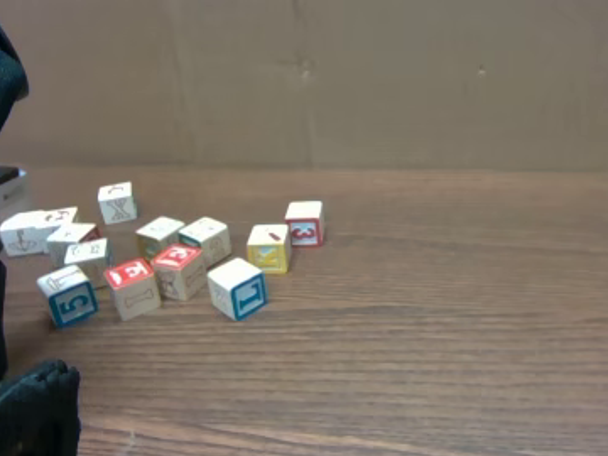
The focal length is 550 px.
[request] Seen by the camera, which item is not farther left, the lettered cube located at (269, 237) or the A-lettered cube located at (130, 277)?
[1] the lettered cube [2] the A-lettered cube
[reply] 1
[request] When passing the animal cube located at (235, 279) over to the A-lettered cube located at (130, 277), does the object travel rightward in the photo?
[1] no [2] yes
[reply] 1
